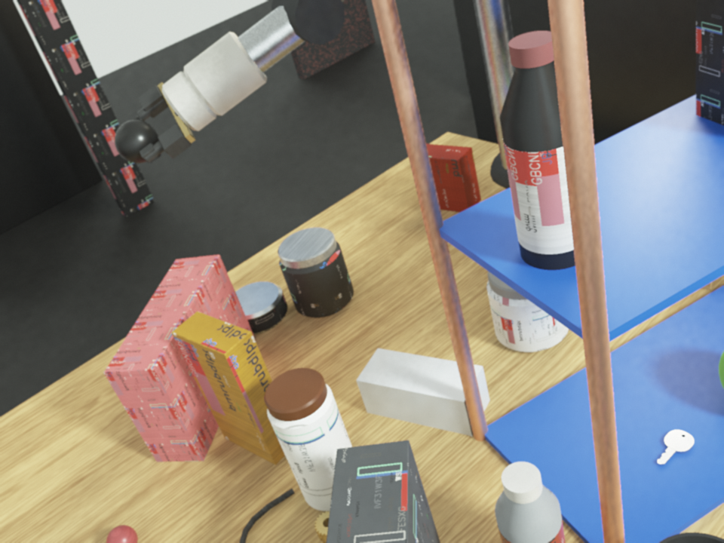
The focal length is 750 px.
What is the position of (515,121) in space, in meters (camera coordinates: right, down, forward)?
(0.103, -0.100, 0.499)

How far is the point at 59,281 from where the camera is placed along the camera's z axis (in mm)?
2646

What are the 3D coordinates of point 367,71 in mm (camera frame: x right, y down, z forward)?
(27, -973, 3627)

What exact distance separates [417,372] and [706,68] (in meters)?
0.41

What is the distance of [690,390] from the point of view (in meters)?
0.77

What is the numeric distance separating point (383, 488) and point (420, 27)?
371.2 centimetres

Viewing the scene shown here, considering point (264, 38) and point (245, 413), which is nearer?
point (264, 38)

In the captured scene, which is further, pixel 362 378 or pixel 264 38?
pixel 362 378

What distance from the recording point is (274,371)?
96.7 cm

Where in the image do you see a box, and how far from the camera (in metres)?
(163, 366), 0.801 metres

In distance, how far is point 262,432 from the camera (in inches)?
31.70

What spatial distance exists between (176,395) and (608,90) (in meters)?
0.82

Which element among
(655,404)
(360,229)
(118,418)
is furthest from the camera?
(360,229)

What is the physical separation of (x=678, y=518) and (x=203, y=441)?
50.9 centimetres

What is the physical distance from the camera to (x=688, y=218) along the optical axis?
56.8cm

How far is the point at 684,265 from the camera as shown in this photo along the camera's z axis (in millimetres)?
525

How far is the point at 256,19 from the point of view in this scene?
4.96 metres

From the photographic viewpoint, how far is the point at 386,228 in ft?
3.89
